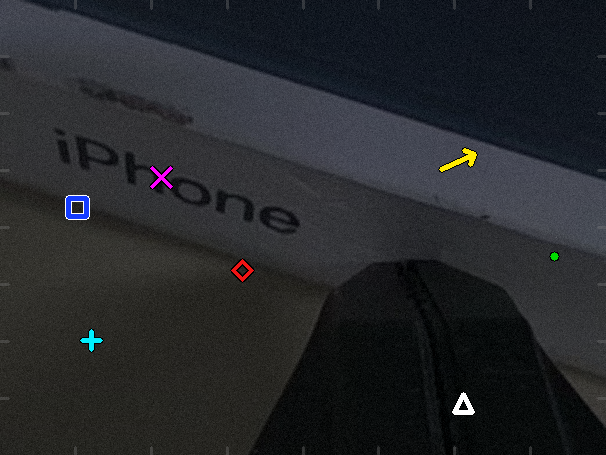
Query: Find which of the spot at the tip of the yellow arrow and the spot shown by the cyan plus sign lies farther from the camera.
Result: The spot shown by the cyan plus sign is more distant.
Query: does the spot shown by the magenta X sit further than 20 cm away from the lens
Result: no
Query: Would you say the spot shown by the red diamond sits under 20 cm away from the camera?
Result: yes
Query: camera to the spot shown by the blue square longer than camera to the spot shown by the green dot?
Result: yes
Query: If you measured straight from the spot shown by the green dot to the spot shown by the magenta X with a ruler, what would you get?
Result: Estimated: 4.1 cm.
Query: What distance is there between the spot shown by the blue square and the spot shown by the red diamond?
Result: 2.4 cm
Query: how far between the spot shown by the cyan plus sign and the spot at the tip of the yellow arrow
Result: About 5.8 cm.
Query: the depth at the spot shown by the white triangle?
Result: Maybe 6.8 cm.
